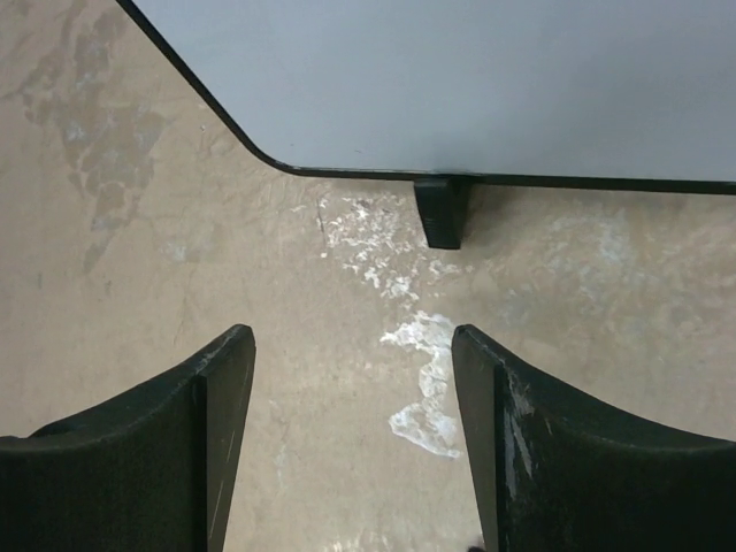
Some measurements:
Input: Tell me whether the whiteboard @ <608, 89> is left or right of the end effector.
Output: Right.
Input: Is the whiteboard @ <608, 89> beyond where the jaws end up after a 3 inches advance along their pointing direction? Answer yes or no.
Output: No.
